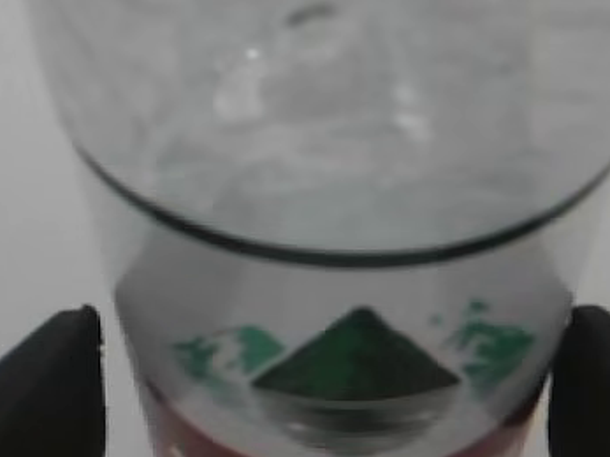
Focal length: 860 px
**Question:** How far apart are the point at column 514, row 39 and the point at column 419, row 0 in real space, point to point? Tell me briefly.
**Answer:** 3.9 cm

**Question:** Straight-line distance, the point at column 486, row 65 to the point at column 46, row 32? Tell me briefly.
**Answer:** It comes to 15.4 cm.

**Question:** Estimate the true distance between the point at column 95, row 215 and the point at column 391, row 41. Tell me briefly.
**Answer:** I'd say 12.0 cm.

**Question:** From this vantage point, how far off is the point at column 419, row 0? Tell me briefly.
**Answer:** Roughly 31.3 cm.

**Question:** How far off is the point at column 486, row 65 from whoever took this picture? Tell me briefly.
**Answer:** 28.7 cm or so.

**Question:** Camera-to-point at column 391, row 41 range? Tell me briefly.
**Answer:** Somewhere near 29.6 cm.

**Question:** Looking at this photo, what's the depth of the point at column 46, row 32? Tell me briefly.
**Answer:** It's roughly 30.3 cm from the lens.

